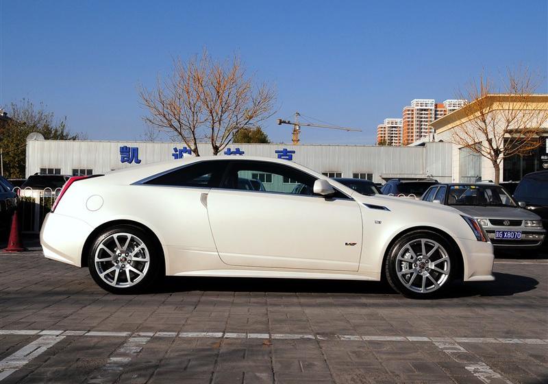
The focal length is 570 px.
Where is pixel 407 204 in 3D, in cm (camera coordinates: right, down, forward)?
(149, 13, 638)

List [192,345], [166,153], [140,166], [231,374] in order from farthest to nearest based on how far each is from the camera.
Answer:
[166,153], [140,166], [192,345], [231,374]

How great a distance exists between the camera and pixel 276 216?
614 centimetres

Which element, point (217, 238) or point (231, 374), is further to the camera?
point (217, 238)

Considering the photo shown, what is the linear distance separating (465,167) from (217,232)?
34.3 m

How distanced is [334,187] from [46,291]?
344 centimetres

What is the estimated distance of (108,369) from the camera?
370cm

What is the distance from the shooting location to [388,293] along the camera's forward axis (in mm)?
6711

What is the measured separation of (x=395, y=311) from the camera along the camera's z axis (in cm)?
571

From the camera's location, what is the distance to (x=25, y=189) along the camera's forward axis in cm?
1374

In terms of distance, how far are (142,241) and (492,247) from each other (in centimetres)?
391

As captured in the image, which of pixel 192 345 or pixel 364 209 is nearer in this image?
pixel 192 345

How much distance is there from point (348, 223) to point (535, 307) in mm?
2196

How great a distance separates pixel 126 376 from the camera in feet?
11.7

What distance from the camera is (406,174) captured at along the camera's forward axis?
44562mm

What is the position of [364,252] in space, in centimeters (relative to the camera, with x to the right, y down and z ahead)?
(97, 64, 616)

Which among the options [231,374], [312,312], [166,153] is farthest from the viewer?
[166,153]

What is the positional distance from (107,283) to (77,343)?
1919 mm

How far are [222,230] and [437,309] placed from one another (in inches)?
93.8

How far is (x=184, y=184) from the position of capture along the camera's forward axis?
634 centimetres

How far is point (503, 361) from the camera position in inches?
161

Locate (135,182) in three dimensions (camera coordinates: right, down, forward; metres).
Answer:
(-1.53, -0.10, 6.33)
